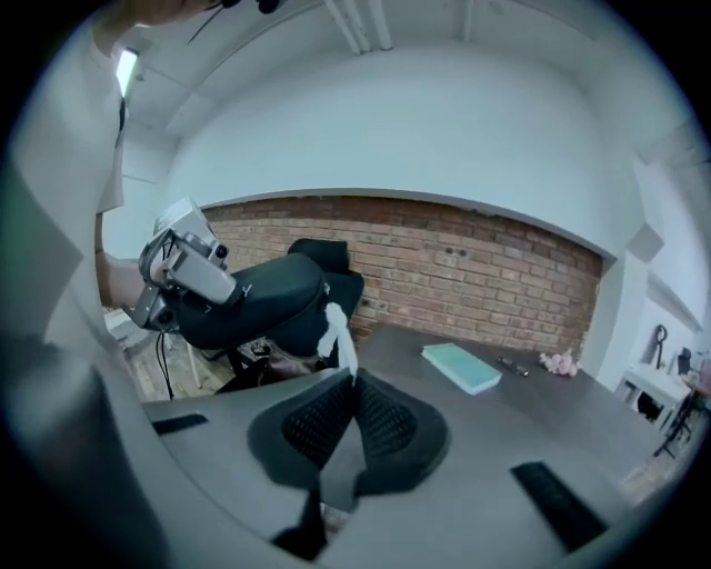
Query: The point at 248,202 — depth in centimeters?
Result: 115.9
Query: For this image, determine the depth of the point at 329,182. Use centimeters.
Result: 79.7
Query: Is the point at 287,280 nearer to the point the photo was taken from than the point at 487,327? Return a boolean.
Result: True
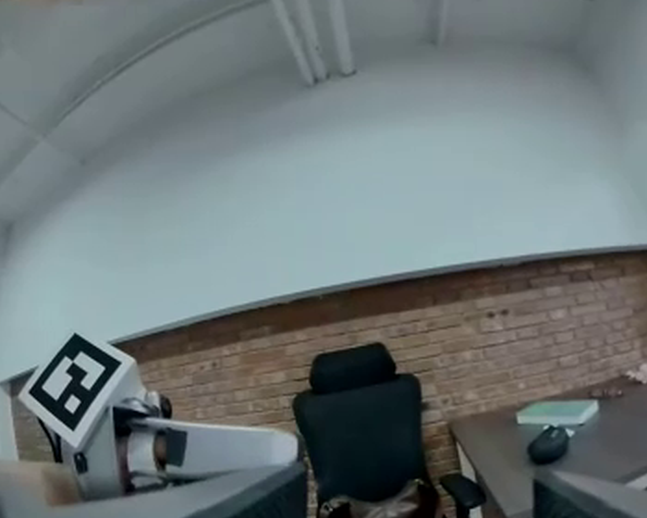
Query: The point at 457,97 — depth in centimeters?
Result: 145.8
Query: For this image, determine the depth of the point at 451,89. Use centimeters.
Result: 149.1
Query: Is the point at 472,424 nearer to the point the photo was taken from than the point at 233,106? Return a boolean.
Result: True
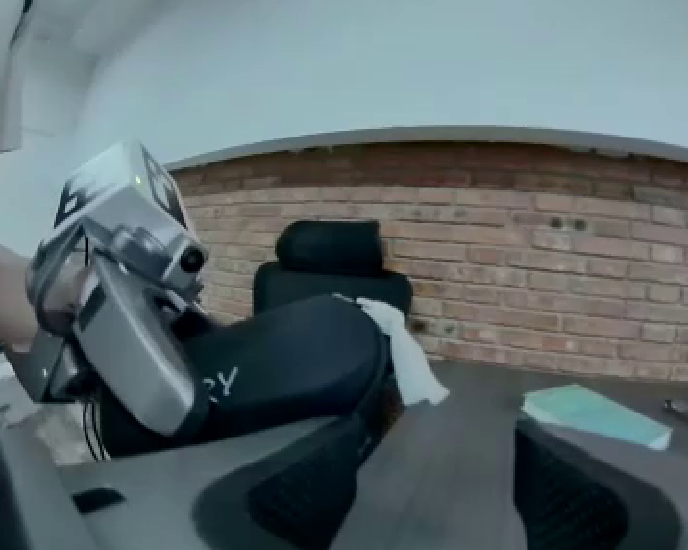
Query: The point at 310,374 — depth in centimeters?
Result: 11.7
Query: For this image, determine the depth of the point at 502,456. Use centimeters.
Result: 35.5
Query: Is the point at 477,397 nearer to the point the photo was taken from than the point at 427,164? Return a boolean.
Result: True
